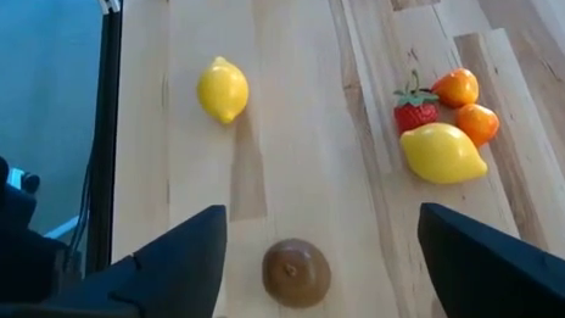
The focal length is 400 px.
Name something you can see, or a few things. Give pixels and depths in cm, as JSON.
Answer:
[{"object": "brown rounded fruit", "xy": [297, 272], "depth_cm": 26.6}, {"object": "strawberry", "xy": [415, 113], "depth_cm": 29.4}, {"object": "lemon", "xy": [222, 89], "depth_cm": 32.1}]

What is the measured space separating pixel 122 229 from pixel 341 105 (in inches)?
8.33

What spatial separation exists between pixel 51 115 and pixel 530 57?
152.8 cm

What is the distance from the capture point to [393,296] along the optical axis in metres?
0.28

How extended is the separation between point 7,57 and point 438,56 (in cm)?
177.5

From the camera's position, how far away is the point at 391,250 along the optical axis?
0.949 feet

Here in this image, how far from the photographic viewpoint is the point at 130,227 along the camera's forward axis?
0.33 meters

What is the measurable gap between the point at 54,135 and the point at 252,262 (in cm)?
135.6

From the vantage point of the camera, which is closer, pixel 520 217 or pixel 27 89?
pixel 520 217

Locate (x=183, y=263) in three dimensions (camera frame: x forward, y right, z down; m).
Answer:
(0.073, -0.018, 0.019)

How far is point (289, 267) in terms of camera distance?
0.876ft

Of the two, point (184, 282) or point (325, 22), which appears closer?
point (184, 282)

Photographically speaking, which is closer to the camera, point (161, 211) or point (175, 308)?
point (175, 308)

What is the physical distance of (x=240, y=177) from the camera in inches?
12.98

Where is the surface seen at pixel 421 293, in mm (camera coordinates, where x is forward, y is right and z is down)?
(276, 98, 94)

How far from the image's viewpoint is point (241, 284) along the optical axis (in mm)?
300

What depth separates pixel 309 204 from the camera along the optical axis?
0.31m

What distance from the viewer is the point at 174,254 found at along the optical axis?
0.245 feet
